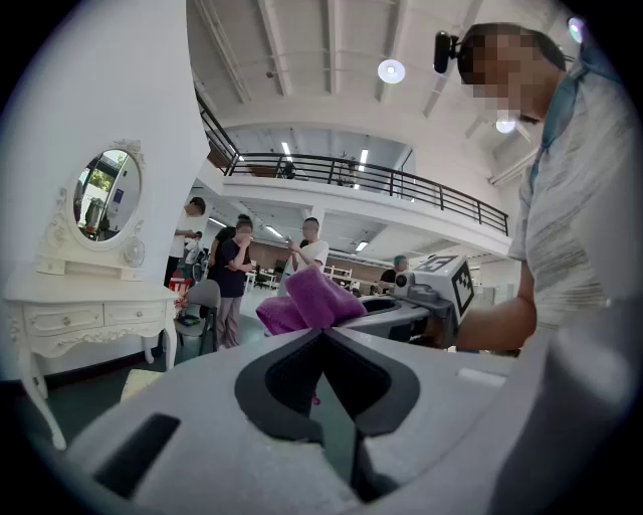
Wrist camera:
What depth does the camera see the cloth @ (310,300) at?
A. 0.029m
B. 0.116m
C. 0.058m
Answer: B
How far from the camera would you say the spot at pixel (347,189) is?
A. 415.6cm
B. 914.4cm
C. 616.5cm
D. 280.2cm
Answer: D
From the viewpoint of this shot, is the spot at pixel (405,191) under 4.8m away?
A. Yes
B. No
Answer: A
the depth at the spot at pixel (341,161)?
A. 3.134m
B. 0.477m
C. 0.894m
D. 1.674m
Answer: A
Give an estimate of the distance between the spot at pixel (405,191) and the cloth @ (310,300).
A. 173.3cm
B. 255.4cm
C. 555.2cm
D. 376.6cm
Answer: D
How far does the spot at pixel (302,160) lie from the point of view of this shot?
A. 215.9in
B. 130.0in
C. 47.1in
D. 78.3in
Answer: B
